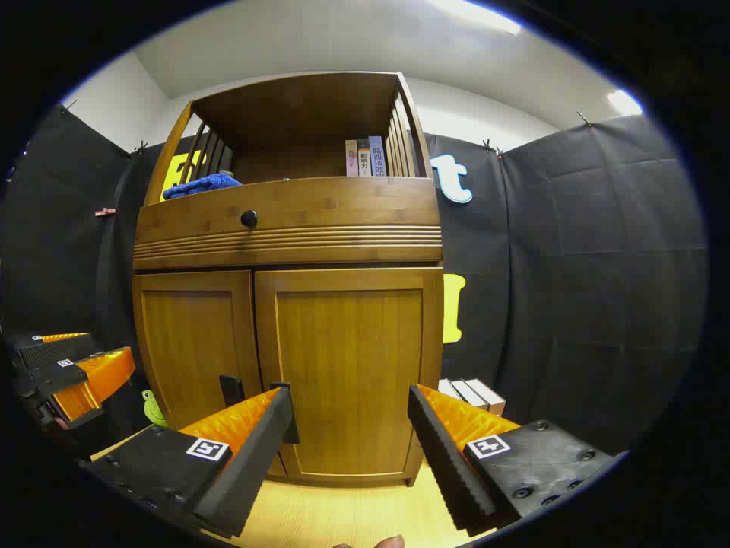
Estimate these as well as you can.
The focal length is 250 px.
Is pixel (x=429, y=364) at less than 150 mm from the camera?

No

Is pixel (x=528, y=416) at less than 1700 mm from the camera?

Yes

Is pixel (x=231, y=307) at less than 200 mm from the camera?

No

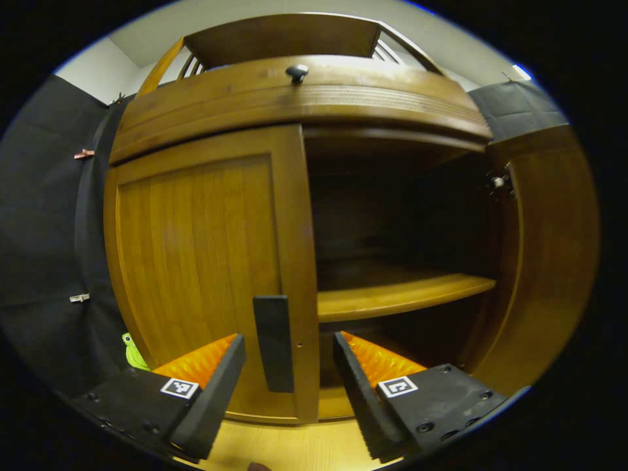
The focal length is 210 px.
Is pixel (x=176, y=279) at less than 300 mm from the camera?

Yes

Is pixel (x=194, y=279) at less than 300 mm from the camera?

Yes

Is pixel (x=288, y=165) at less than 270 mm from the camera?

Yes

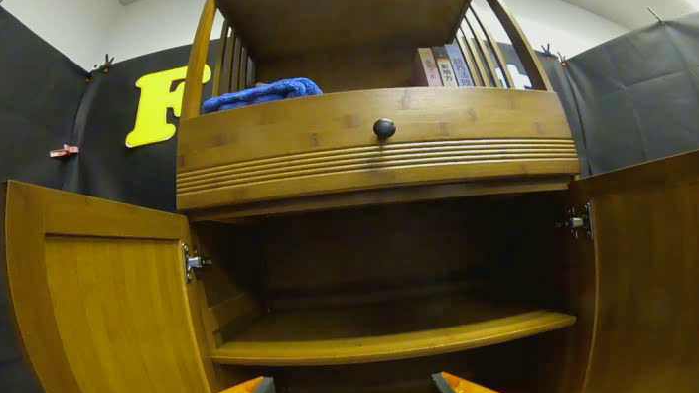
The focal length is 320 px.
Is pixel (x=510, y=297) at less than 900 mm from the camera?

Yes

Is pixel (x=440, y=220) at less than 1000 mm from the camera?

Yes

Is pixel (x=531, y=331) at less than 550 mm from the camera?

Yes

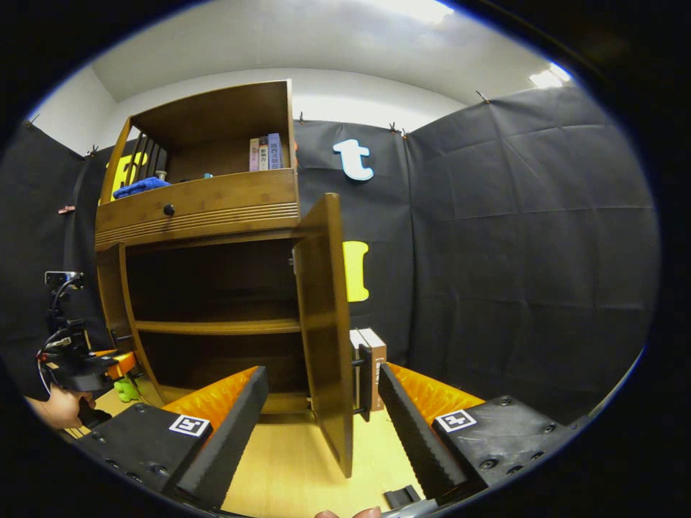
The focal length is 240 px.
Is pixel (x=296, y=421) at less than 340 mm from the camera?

No

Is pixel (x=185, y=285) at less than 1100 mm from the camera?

Yes

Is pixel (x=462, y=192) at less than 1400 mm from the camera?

Yes

